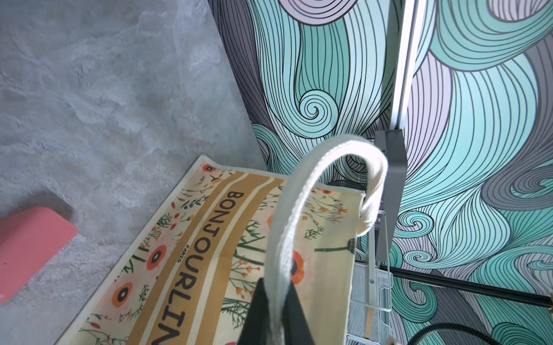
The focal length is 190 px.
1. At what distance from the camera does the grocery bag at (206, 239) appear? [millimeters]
Approximately 244 mm.
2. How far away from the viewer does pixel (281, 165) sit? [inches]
Approximately 28.2 in.
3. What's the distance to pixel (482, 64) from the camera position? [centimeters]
Approximately 36.8 cm.
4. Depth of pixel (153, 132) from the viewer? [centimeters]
Approximately 31.3 cm.
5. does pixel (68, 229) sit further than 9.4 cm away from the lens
Yes.
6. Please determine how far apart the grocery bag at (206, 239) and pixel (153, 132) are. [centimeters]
Approximately 19.1 cm.
